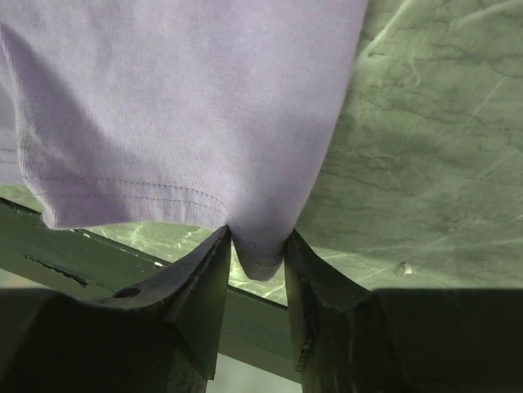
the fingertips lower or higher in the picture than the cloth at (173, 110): lower
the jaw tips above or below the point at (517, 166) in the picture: below
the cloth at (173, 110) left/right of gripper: left
